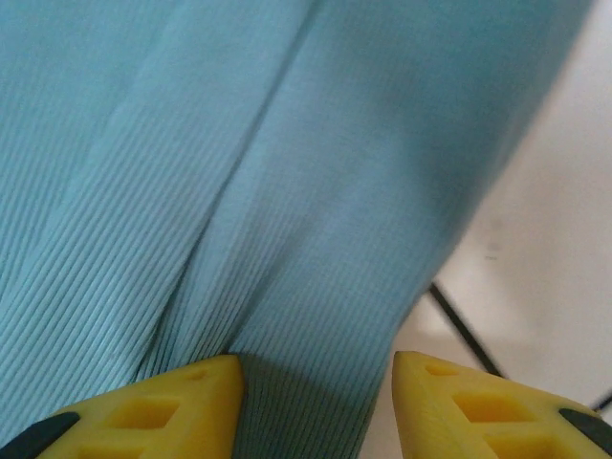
[request] What is the true 3D distance from the surface at column 231, row 100 to the surface at column 533, row 80 (centimetres)?
[reply] Around 7.5 cm.
[request] Say how far the surface at column 54, row 47 is from the surface at column 349, row 223. Give it in centimetres.
[reply] Estimated: 7.8 cm.
[request] depth of the surface at column 231, row 100
Give it in centimetres.
[reply] I'd estimate 8.5 cm.
[request] Estimate the distance from the camera to the surface at column 54, row 47. Give it in centimetres.
[reply] It's 8.3 cm away.
[request] At what distance from the camera does the surface at column 533, row 80 appear (centimetres)?
[reply] About 9.4 cm.
[request] The surface at column 601, row 255 closer than 7 cm to the lens? True or false?
[reply] False
